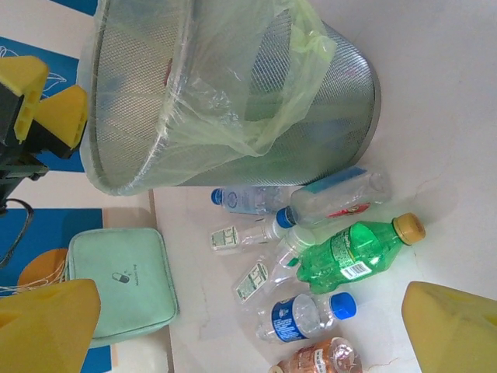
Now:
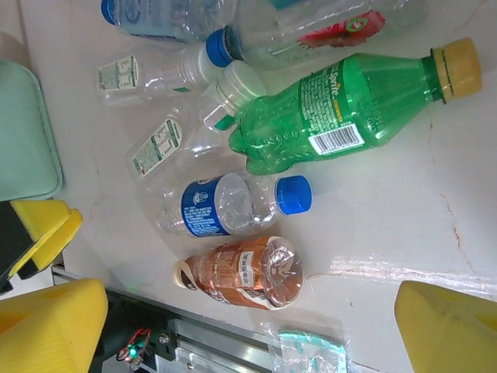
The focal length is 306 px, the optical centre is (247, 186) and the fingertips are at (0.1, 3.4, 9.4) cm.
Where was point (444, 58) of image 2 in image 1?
[397, 224]
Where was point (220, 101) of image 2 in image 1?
[288, 249]
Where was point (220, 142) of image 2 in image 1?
[291, 274]
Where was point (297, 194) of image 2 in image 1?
[344, 305]
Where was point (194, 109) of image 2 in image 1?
[273, 255]
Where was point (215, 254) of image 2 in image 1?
[298, 355]
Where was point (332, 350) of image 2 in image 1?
out of view
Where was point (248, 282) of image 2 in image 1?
[323, 371]
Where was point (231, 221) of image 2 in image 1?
[305, 327]
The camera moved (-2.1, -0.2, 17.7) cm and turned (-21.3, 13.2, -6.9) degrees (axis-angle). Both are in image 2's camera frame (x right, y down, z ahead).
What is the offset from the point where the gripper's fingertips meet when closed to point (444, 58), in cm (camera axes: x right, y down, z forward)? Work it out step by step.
Match in image 1: (397, 224)
Lens distortion: small
Corrected for the turn = (397, 224) rotated by (21.3, -13.2, 6.9) degrees = (320, 123)
Disparity in x = 320 - 444 = -124 px
Pixels from centre = 320 - 247 = 73 px
Depth = (focal length * move right - pixels from centre * move ahead) / disparity = (306 * (-2.1) - 73 * 17.7) / (-124) = (-642.6 - 1292.1) / (-124) = -1934.7 / (-124) = 15.6 cm
Right of the camera ~ 10.2 cm
Down from the camera ~ -6.6 cm
Offset = (right, down, depth) - fingertips = (10.2, -6.6, 15.6) - (0.1, 3.4, 9.4) = (10.1, -10.0, 6.2) cm
Between the fingers? no
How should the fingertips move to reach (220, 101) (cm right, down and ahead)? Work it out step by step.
Match in image 1: (288, 249)
Lens distortion: small
Corrected for the turn = (288, 249) rotated by (21.3, -13.2, 6.9) degrees = (216, 134)
Disparity in y = 134 - 101 = 33 px
Pixels from centre = 134 - 186 = -52 px
Depth = (focal length * move down - pixels from centre * move ahead) / disparity = (306 * (-0.2) - (-52) * 17.7) / 33 = (-61.2 - (-920.4)) / 33 = 859.2 / 33 = 26.0 cm
Right of the camera = (x - centre x) * depth / focal length = (220 - 247) * 26.0 / 306 = -2.3 cm
Down from the camera = (y - centre y) * depth / focal length = (101 - 186) * 26.0 / 306 = -7.2 cm
Offset = (right, down, depth) - fingertips = (-2.3, -7.2, 26.0) - (0.1, 3.4, 9.4) = (-2.4, -10.6, 16.6) cm
Between the fingers? no
